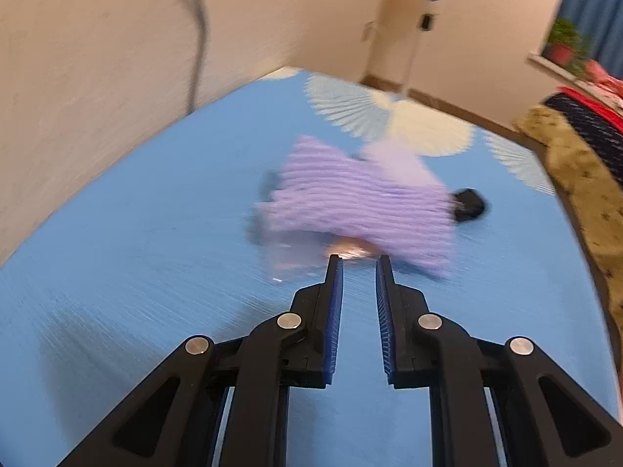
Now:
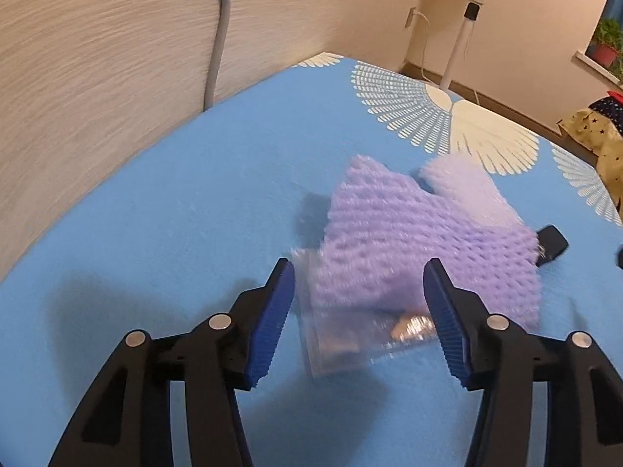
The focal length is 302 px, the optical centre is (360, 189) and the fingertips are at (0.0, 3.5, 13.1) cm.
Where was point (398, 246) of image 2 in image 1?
[329, 194]
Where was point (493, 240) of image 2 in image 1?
[409, 193]
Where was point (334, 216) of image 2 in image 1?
[282, 176]
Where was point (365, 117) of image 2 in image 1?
[316, 117]
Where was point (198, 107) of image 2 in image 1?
[182, 112]
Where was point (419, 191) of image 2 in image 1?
[347, 158]
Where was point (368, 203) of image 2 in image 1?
[307, 165]
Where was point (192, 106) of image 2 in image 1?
[177, 112]
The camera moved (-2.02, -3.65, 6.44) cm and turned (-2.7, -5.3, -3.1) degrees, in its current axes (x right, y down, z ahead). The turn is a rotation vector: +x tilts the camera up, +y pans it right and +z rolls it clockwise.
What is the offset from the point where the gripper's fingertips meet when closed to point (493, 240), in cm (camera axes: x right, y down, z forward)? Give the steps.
Same point in image 1: (409, 193)
Lens distortion: small
With the camera's turn undone = (409, 193) rotated by (2.7, 5.3, 3.1) degrees = (438, 182)
Disparity in y = 182 - 240 = -58 px
Pixels from centre = 182 - 189 = -7 px
Depth = (focal length * move down - pixels from centre * move ahead) / disparity = (302 * (-3.65) - (-7) * 6.44) / (-58) = (-1102.3 - (-45.08)) / (-58) = -1057.22 / (-58) = 18.2 cm
Right of the camera: about 8.7 cm
Down from the camera: about 3.3 cm
Offset = (right, down, depth) - fingertips = (8.7, 3.3, 18.2) - (0.0, 3.5, 13.1) = (8.7, -0.2, 5.1) cm
Would the fingertips close on that exact spot? no
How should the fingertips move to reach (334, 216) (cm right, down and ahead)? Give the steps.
Same point in image 1: (282, 176)
Lens distortion: small
With the camera's turn undone = (282, 176) rotated by (2.7, 5.3, 3.1) degrees = (312, 159)
Disparity in y = 159 - 216 = -57 px
Pixels from centre = 159 - 189 = -30 px
Depth = (focal length * move down - pixels from centre * move ahead) / disparity = (302 * (-3.65) - (-30) * 6.44) / (-57) = (-1102.3 - (-193.2)) / (-57) = -909.1 / (-57) = 15.9 cm
Right of the camera = (x - centre x) * depth / focal length = (334 - 360) * 15.9 / 302 = -1.4 cm
Down from the camera = (y - centre y) * depth / focal length = (216 - 189) * 15.9 / 302 = 1.4 cm
Offset = (right, down, depth) - fingertips = (-1.4, 1.4, 15.9) - (0.0, 3.5, 13.1) = (-1.4, -2.1, 2.8) cm
Would the fingertips close on that exact spot? no
